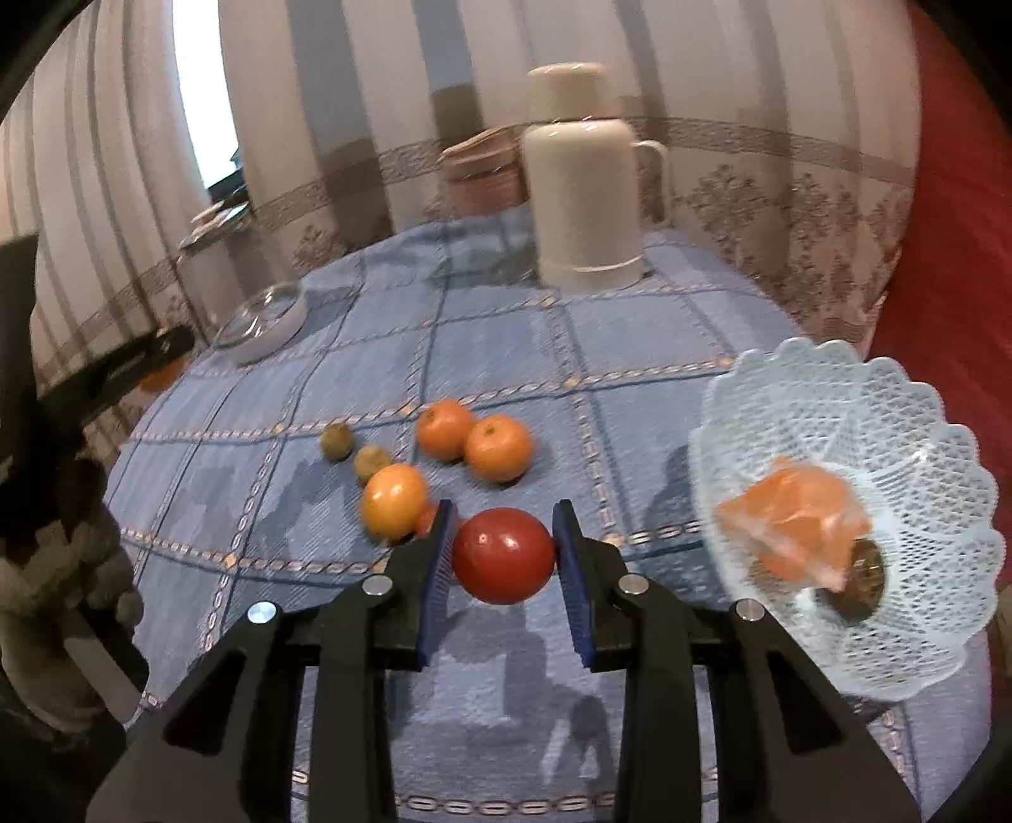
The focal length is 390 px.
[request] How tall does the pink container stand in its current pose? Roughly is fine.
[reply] It stands 0.16 metres high.
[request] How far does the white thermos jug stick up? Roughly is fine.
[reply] I'd say 0.22 metres.
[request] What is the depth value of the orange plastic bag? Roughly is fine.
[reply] It's roughly 0.12 metres from the lens.
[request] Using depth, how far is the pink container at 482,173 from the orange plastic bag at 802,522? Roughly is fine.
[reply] Around 0.39 metres.
